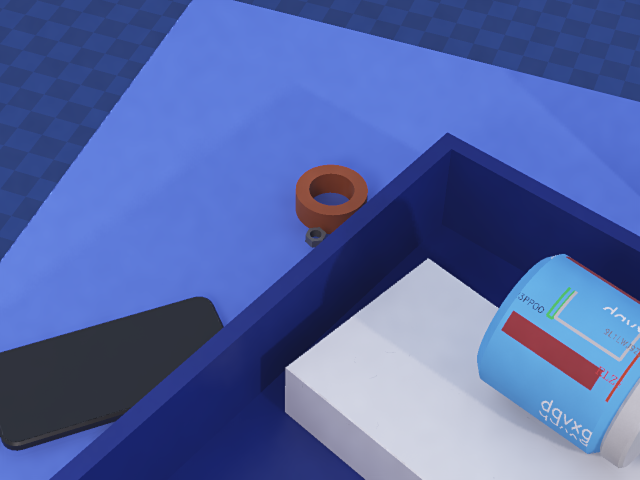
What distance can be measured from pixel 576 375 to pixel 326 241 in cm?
19.4

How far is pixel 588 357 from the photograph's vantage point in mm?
711

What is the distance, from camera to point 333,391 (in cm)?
79.0

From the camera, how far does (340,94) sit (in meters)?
1.049

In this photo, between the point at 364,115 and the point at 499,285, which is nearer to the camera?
the point at 499,285

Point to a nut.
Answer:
(315, 233)

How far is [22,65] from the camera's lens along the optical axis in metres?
2.264

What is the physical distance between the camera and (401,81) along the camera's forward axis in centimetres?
106.2

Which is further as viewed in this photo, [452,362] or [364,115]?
[364,115]

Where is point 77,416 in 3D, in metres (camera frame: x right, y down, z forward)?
(-0.148, 0.108, 0.823)

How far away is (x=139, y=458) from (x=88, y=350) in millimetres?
122

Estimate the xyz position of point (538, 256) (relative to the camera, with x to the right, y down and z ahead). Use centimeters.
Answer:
(14.6, 1.1, 90.3)

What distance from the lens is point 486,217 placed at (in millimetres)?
915

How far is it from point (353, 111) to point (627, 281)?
0.901 ft

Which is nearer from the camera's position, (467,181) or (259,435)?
(259,435)

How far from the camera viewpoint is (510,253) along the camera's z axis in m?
0.920

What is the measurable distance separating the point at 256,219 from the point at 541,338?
0.292m

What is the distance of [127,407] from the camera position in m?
0.829
